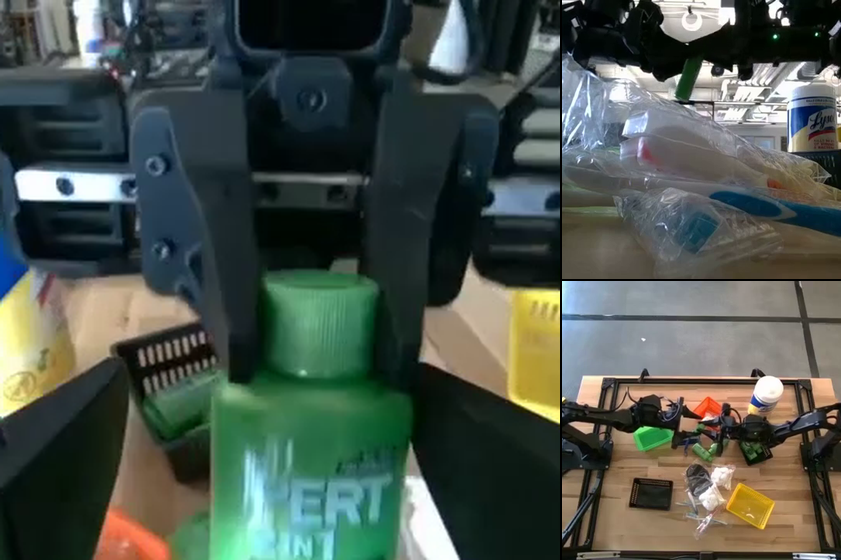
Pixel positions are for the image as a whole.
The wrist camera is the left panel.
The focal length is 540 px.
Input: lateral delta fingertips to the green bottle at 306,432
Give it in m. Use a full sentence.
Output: Taken left-right from the claw, the green bottle at 306,432 is located 0.004 m to the right.
